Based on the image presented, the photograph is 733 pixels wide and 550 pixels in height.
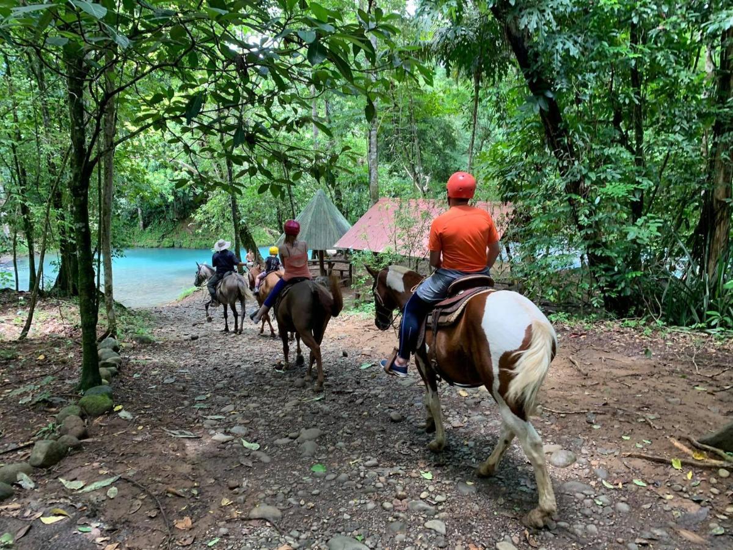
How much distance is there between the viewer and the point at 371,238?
12.6 m

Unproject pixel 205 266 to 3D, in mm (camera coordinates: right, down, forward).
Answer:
(-4923, -252, 13086)

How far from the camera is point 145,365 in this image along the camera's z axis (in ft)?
20.9

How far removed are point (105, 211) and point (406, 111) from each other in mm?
12757

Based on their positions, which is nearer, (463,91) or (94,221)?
(94,221)

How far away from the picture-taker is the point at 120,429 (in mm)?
4004

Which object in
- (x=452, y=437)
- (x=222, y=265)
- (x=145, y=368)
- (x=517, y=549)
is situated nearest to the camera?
(x=517, y=549)

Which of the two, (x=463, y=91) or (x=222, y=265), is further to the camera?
(x=463, y=91)

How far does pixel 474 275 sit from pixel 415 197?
28.0ft

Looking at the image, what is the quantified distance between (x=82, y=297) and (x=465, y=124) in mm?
12287

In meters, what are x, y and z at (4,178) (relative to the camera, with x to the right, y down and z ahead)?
(-8.80, -2.34, 10.40)

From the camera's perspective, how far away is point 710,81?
6965 millimetres

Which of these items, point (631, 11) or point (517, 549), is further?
point (631, 11)

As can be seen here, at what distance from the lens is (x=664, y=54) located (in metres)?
6.70

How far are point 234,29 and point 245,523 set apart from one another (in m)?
9.64

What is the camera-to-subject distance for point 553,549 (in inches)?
107

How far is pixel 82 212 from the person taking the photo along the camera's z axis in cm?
438

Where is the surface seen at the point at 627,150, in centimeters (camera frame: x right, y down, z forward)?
(467, -223, 765)

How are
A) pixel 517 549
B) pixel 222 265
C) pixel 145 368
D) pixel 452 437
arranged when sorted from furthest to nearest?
pixel 222 265
pixel 145 368
pixel 452 437
pixel 517 549

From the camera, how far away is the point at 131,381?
17.7ft

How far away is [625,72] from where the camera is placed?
721 cm

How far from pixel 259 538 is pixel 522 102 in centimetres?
801

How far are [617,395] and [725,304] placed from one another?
3.34 m
